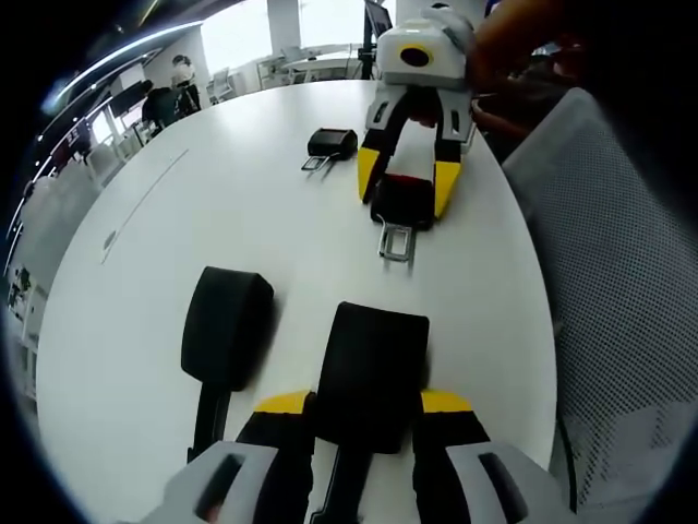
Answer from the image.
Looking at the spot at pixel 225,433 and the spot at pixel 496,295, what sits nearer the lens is the spot at pixel 225,433.
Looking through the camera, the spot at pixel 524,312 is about 5.9 inches away.
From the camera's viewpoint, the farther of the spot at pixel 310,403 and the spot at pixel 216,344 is the spot at pixel 216,344.
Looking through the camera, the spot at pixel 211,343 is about 4.4 inches away.
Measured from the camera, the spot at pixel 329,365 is 4.1 inches away.
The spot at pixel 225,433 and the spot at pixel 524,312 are 9.3 inches apart.
